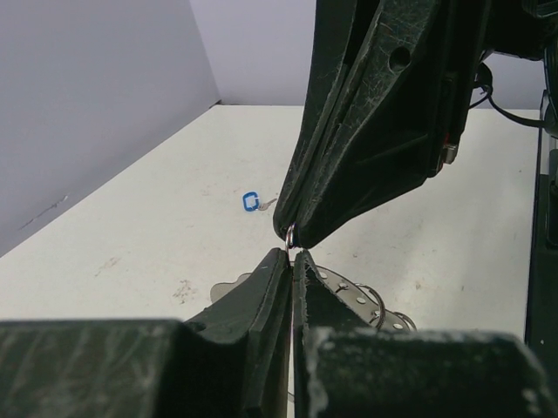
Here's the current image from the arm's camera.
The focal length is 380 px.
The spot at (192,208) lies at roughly 59cm from the camera.
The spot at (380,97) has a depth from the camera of 14cm.
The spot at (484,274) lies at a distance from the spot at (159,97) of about 75cm.
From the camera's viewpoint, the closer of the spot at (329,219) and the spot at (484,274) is the spot at (329,219).
